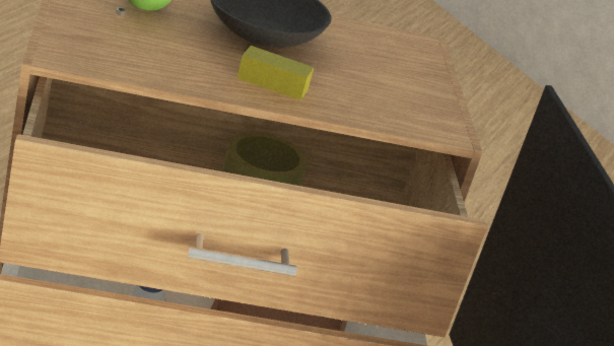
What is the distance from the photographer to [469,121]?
4.590 ft

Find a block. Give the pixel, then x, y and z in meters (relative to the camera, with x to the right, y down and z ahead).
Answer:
(275, 72), at (-0.034, -0.107, 1.336)

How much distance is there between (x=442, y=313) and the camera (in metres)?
1.288

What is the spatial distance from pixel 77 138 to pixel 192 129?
136 millimetres

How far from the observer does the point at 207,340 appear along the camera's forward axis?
4.187ft

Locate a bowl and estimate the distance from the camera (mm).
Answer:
(268, 11), 1501 mm

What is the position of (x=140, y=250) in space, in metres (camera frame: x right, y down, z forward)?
(-0.164, 0.076, 1.229)

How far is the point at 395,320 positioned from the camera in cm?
129.0

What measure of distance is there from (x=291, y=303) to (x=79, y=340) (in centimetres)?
22.0

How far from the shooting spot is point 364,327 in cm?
154.9

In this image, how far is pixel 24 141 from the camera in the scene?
1160mm

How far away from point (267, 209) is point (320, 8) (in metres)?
0.359

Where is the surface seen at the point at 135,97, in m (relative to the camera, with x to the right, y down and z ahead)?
(-0.201, -0.088, 1.464)

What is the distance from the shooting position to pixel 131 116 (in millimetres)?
1476

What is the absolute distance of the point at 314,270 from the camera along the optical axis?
1252 millimetres
